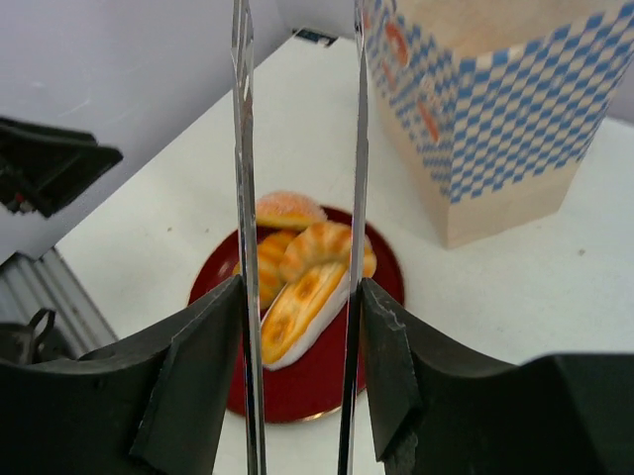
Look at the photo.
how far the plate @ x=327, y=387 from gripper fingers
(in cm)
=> 34.8 cm
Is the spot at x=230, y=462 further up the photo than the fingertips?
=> No
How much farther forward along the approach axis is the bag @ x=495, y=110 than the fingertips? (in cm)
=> 21.3 cm
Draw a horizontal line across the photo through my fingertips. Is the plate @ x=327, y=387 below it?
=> Yes
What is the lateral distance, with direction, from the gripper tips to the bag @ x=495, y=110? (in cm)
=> Right 15.6 cm
